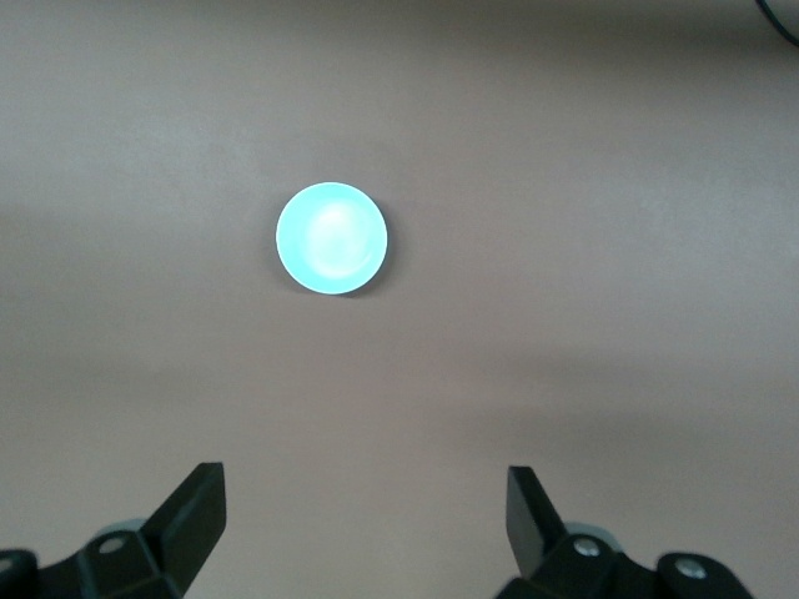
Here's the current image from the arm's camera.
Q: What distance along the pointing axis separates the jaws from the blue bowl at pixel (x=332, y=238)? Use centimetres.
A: 40.9 centimetres
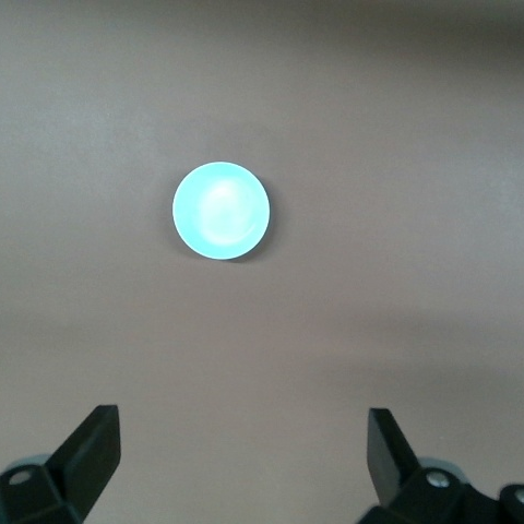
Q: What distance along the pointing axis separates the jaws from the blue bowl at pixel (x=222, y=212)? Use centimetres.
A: 41.1 centimetres
